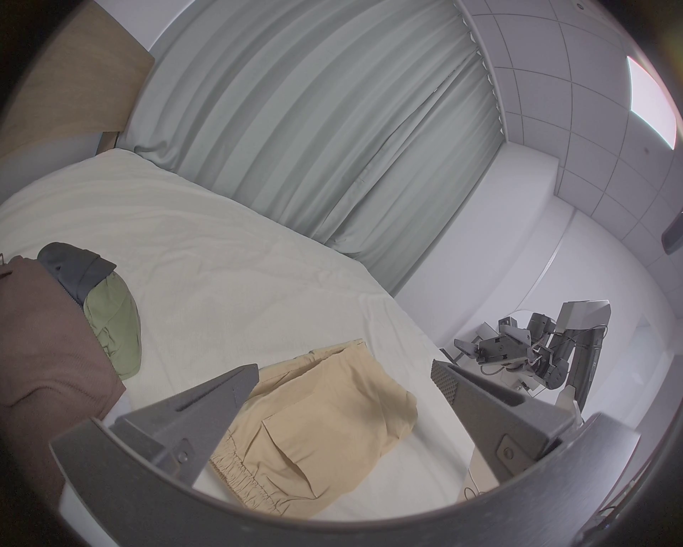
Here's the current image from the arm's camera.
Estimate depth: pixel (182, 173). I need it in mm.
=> 712 mm
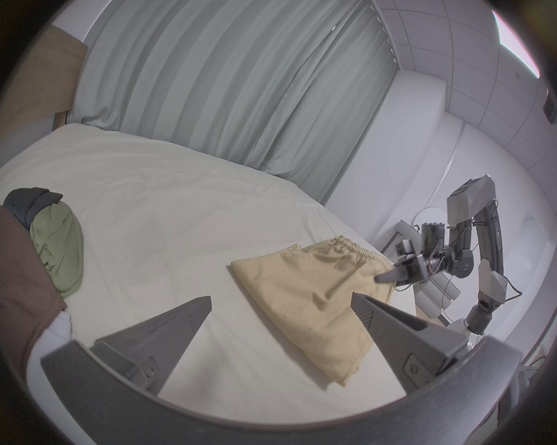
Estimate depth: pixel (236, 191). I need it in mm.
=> 587 mm
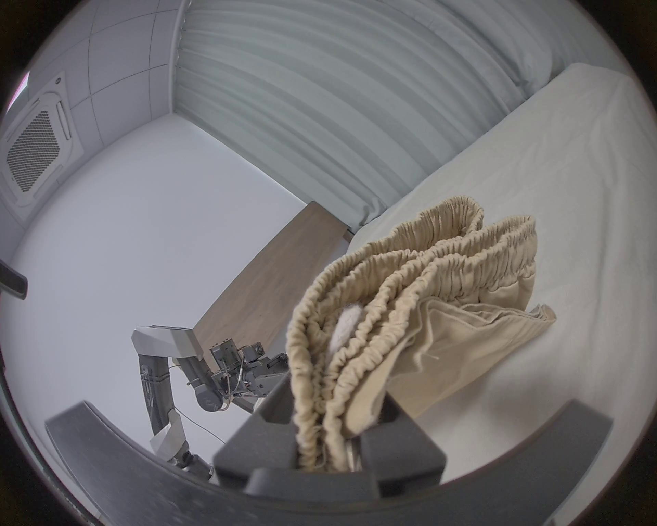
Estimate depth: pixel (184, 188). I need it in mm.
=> 1075 mm
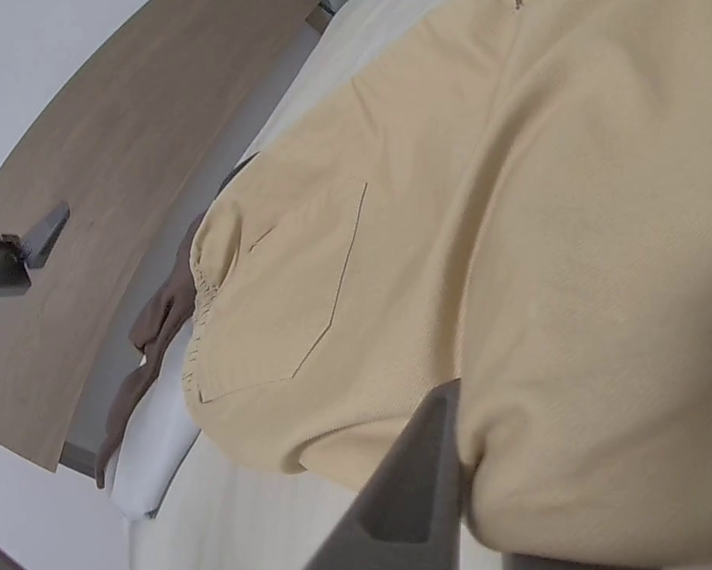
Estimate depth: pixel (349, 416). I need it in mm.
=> 141 mm
